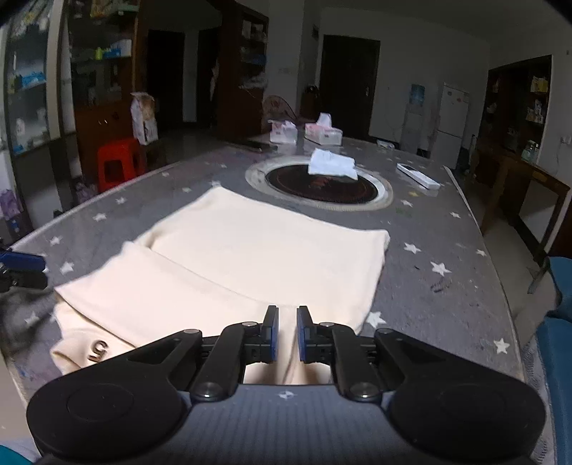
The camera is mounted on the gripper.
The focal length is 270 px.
- which is nearer, the round dark hotplate seen at 318,182 or the red stool seen at 118,161
- The round dark hotplate
- What depth does the camera see the white remote seen at 418,175 at?
- Roughly 62.2cm
- Tell me how far into the scene the cream garment seen at 250,257 sits, measured from the camera.
- Roughly 29.4cm
- Next, the distance between the round dark hotplate seen at 318,182 and pixel 469,164.
- Roughly 448.5cm
- From the camera, how far is the white cloth seen at 331,162?
- Roughly 64.3cm
- If I'm looking through this camera, how far away is pixel 364,227?
- Roughly 38.4cm
- how far away is pixel 469,164 from the camera in this shot
- Roughly 356.3cm
- Work out how far the cream garment seen at 250,257 is from pixel 364,227.
- Roughly 18.4cm
